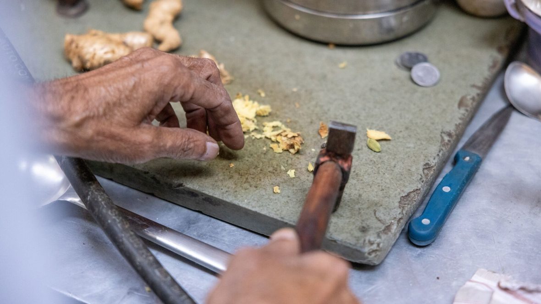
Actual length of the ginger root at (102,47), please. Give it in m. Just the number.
0.10

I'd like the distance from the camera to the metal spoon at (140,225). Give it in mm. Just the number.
669

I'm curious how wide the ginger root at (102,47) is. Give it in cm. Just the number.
4

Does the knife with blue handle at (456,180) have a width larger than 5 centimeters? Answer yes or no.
No.

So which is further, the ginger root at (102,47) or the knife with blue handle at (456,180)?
ginger root

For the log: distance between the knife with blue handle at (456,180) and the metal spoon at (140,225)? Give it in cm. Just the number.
31

